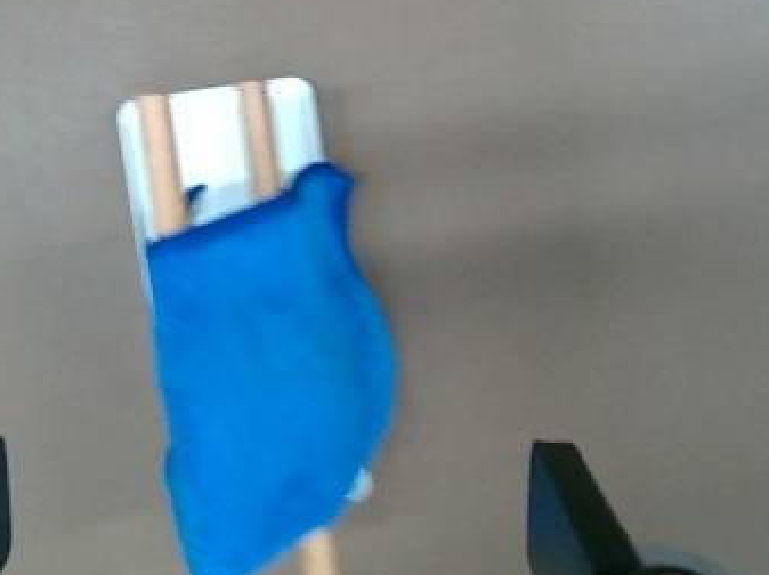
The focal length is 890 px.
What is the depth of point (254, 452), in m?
0.375
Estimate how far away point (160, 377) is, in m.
0.372
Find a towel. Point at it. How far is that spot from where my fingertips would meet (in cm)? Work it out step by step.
Where the fingertips would meet: at (268, 494), depth ≈ 16.4 cm
Towel: at (274, 345), depth ≈ 37.9 cm
Ahead = object depth - fingertip depth = 37.9 - 16.4 = 21.5 cm
Right of the fingertips ≈ -1.1 cm
Down from the fingertips ≈ 1.7 cm
Straight-line distance = √(ahead² + right² + down²) = √(21.5² + (-1.1)² + 1.7²) = 21.6 cm
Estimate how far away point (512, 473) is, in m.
0.516
